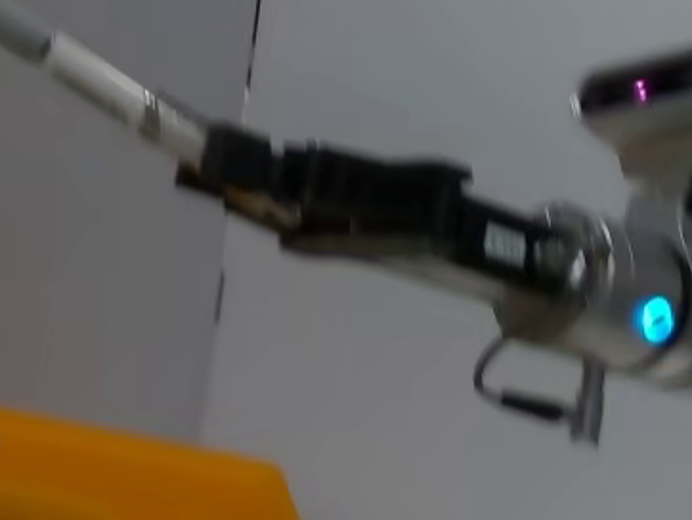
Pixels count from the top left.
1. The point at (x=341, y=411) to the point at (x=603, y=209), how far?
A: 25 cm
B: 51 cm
A
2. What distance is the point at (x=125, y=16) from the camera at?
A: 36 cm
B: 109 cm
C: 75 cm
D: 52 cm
C
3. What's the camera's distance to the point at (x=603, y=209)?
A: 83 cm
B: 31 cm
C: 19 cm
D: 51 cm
A
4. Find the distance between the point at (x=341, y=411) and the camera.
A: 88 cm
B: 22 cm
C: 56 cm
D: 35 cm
A
